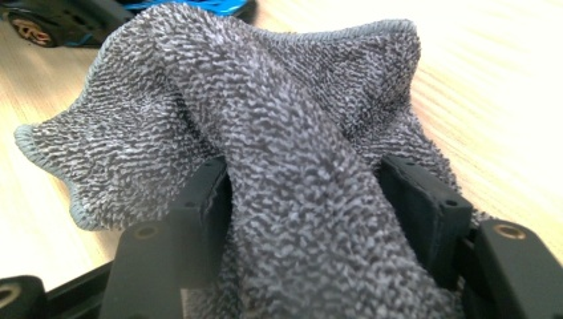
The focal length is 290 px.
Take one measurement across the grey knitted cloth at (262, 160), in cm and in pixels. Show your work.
Actual size ≈ 14.0 cm
Opposite edges: (31, 160), (445, 160)
Size in the image = 445 − 31 = 414 px
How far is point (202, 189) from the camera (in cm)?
7.6
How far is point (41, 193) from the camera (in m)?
0.12
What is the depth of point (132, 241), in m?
0.06
